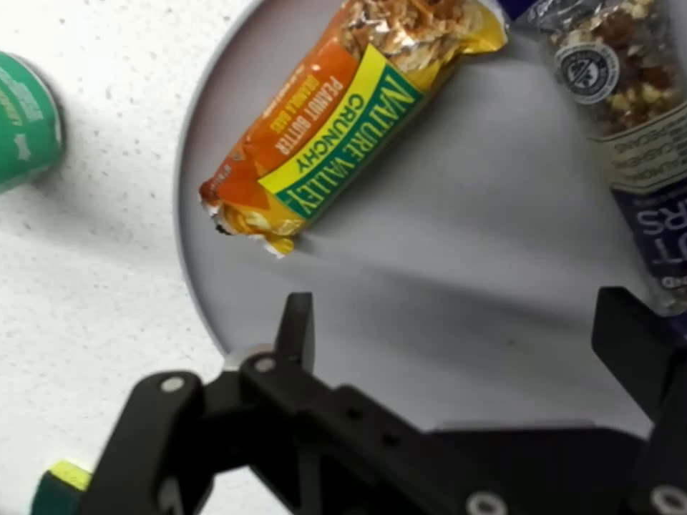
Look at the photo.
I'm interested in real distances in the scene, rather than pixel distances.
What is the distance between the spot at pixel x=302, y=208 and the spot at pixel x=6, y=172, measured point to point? The distance is about 11.7 cm.
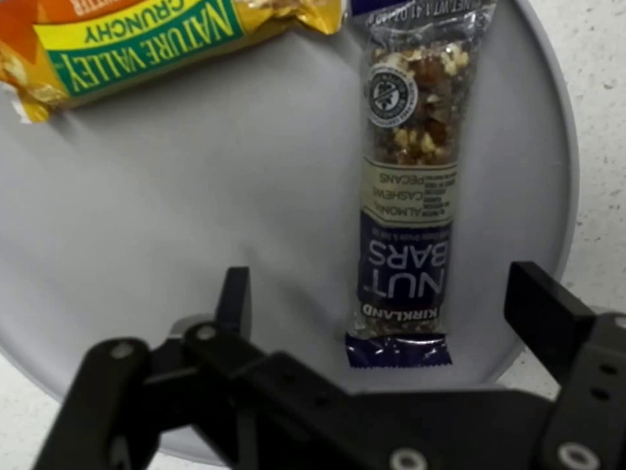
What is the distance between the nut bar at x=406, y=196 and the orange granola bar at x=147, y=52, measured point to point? The distance is about 10.0 cm.
